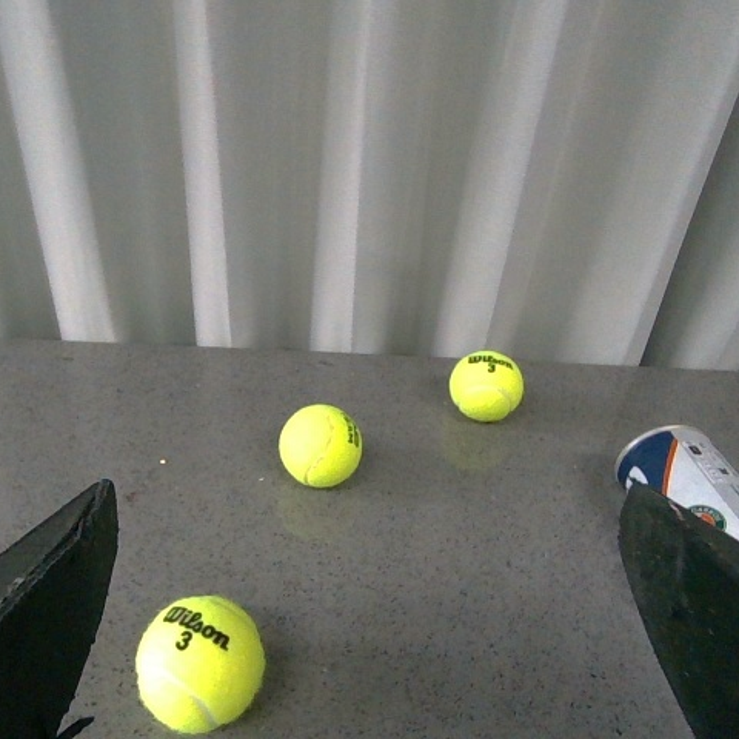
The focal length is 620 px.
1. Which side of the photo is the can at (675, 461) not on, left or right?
Left
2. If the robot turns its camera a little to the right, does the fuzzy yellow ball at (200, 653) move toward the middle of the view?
No
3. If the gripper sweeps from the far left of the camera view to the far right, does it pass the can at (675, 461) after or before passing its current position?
After
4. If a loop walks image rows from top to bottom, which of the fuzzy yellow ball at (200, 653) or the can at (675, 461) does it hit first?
The can
